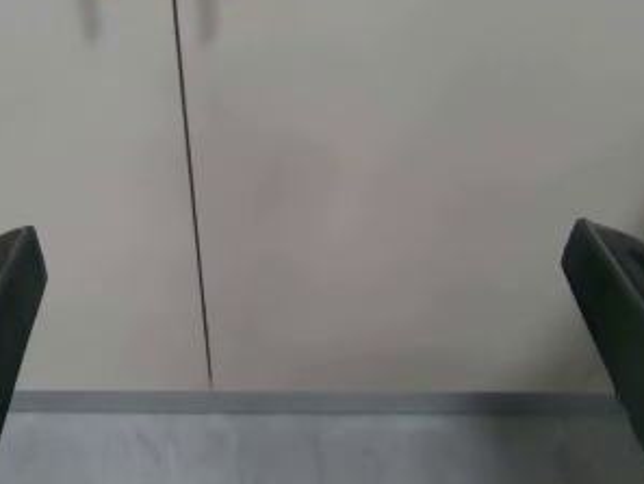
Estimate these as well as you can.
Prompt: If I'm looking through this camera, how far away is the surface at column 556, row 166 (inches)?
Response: Somewhere near 23.8 in.

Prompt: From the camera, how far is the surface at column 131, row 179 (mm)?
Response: I'd say 582 mm.

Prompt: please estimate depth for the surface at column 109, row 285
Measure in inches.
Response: 25.9 in.

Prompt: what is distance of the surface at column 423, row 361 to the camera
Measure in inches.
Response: Depth: 29.8 in.

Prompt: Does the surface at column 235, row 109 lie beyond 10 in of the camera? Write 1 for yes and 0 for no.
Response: 1

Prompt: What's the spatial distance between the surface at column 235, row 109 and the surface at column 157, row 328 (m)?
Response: Around 0.262 m.

